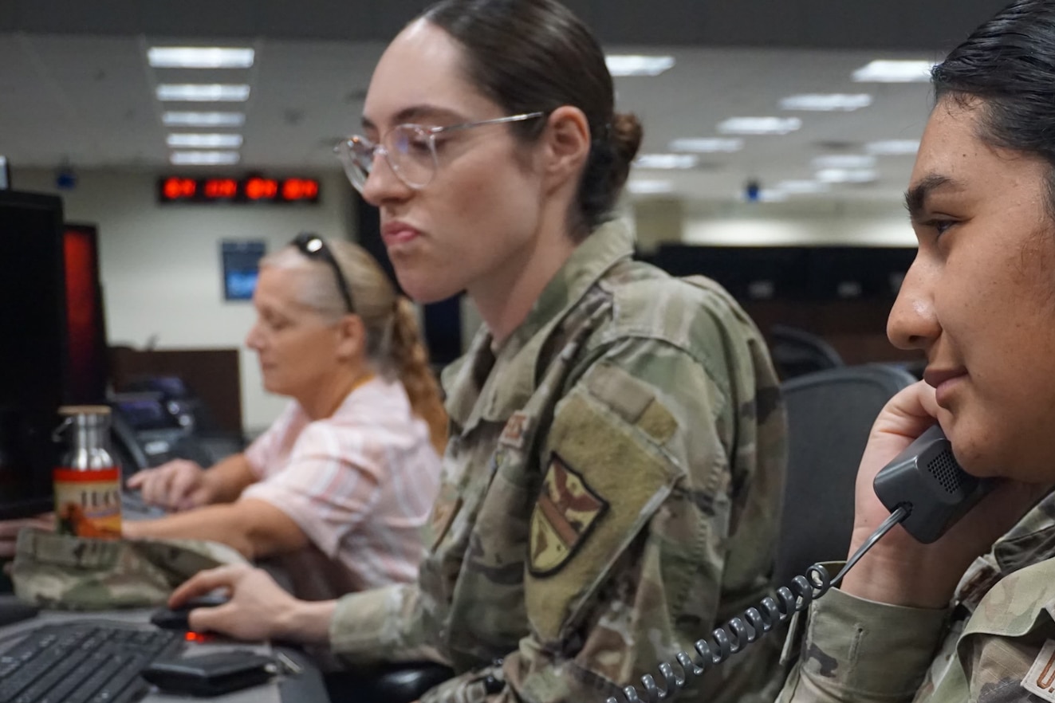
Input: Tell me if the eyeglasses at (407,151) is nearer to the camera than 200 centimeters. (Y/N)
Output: Y
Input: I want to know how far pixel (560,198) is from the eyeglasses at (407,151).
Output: 13 centimeters
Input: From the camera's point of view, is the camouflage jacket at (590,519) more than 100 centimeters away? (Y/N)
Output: Y
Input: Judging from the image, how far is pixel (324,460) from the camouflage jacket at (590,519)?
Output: 85 centimeters
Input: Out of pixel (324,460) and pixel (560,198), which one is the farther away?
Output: pixel (324,460)
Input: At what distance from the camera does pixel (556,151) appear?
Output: 175 centimeters
